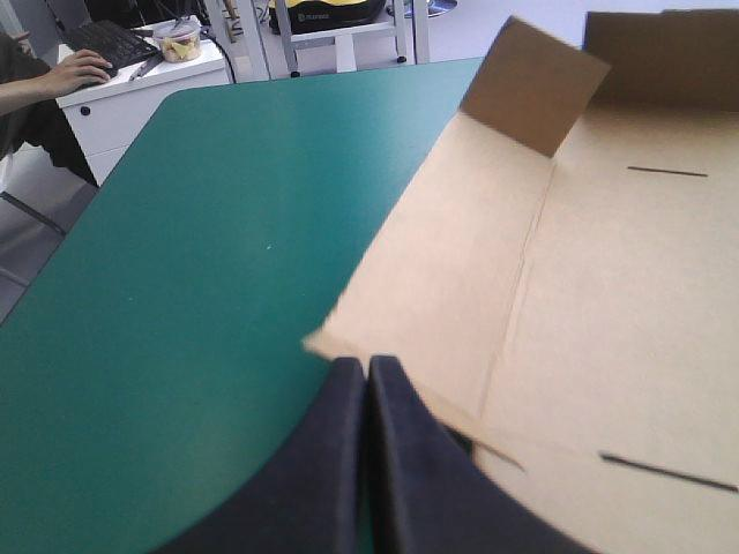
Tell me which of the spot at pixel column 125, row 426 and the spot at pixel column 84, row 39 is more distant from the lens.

The spot at pixel column 84, row 39.

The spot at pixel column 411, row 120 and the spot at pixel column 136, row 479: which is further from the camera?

The spot at pixel column 411, row 120.

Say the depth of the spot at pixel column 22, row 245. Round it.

Roughly 64 in.

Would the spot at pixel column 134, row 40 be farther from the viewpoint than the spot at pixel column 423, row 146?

Yes.

